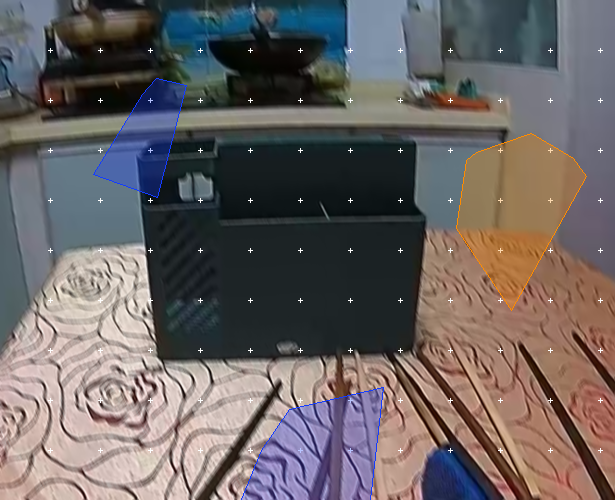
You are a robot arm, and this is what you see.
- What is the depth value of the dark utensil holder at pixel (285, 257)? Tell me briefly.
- Depth: 407 mm.
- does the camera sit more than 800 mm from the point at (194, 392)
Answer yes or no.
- no
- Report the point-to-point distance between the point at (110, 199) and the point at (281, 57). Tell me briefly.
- About 555 mm, straight-line.
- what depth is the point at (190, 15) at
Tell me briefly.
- 1637 mm from the camera.
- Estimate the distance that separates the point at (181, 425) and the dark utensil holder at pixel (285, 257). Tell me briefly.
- About 140 mm, straight-line.
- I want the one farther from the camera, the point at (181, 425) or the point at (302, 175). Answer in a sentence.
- My answer is the point at (302, 175).
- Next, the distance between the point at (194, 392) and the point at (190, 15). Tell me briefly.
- Best guess: 1532 mm.
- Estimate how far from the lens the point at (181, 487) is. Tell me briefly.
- 296 mm.
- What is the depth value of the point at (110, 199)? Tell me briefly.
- Around 1248 mm.
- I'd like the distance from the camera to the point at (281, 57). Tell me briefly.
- 1364 mm or so.
